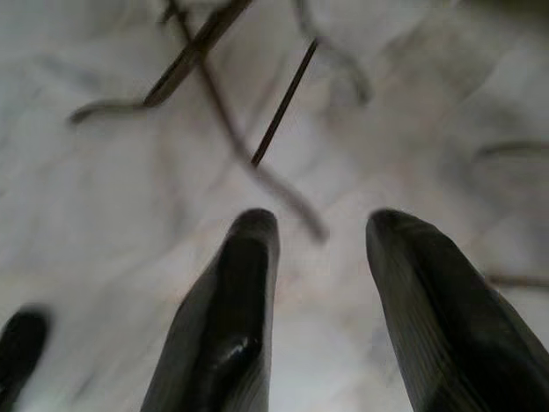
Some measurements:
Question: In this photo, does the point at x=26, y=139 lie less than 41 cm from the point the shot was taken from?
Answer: No

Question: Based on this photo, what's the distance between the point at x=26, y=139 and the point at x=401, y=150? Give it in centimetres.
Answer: 92 cm

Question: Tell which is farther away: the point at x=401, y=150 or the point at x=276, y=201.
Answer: The point at x=401, y=150

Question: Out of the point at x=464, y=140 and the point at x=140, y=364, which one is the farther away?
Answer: The point at x=464, y=140

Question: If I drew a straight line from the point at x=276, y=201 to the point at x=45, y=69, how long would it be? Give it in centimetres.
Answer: 66 cm

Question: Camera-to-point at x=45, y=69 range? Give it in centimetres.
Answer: 87 cm

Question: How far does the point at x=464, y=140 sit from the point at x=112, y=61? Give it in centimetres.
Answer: 97 cm

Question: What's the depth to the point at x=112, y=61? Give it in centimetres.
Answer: 90 cm

